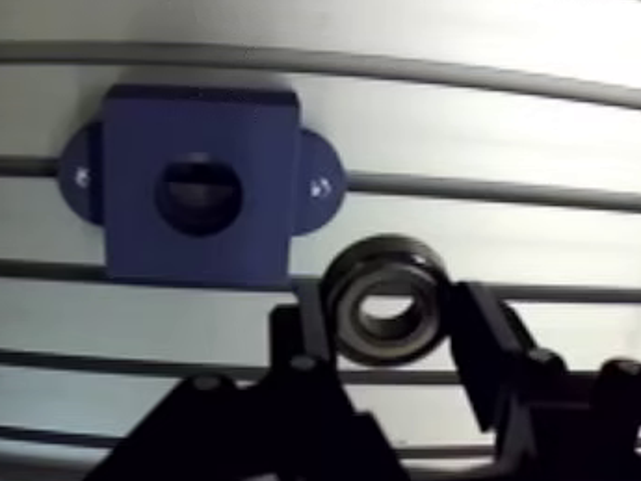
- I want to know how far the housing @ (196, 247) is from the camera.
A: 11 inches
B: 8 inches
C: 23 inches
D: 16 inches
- A: 11 inches
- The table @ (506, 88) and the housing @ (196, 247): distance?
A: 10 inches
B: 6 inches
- B: 6 inches
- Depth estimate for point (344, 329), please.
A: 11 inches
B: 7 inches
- B: 7 inches
